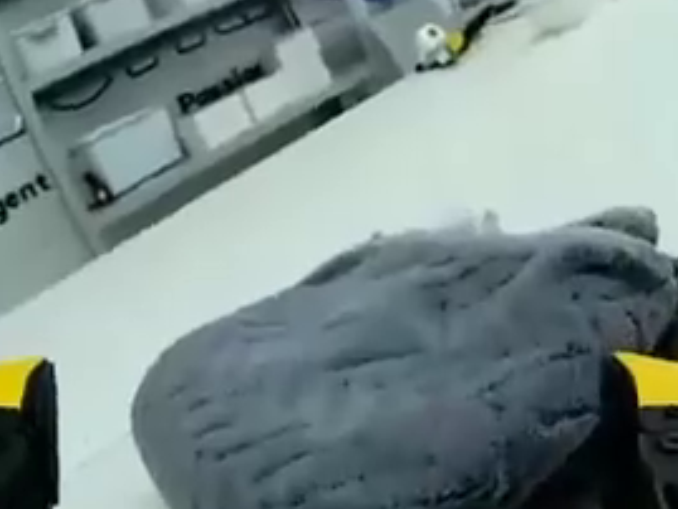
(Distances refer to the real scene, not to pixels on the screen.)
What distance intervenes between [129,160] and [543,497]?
2186mm

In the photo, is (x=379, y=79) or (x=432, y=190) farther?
(x=379, y=79)

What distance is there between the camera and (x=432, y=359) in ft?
0.528

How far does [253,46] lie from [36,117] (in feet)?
4.553

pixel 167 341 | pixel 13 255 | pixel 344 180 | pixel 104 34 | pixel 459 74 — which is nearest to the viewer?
pixel 167 341

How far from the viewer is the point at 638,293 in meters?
0.143

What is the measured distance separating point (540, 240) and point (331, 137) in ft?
2.484

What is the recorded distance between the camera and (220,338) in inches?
8.36

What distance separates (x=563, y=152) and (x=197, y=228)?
19.89 inches

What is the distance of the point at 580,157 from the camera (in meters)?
0.363

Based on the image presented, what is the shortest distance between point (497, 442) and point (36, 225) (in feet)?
8.395

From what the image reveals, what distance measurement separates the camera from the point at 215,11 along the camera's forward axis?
2.454 meters

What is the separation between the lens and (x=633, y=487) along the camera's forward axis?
0.073 metres

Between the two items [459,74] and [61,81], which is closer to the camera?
[459,74]

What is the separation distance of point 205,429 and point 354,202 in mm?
380

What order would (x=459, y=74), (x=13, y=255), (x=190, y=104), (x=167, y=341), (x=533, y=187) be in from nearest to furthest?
(x=533, y=187)
(x=167, y=341)
(x=459, y=74)
(x=13, y=255)
(x=190, y=104)

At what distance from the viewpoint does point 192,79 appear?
2.541 meters

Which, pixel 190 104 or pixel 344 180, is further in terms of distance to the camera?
pixel 190 104

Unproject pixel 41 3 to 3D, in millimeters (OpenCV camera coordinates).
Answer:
(-1453, -1135, 2082)

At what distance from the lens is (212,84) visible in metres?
2.599

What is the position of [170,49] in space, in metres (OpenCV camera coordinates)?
(-0.858, -1.007, 2.453)

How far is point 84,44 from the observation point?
6.275 feet

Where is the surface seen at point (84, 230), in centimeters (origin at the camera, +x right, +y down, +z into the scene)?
(-93.4, -5.3, 182.4)
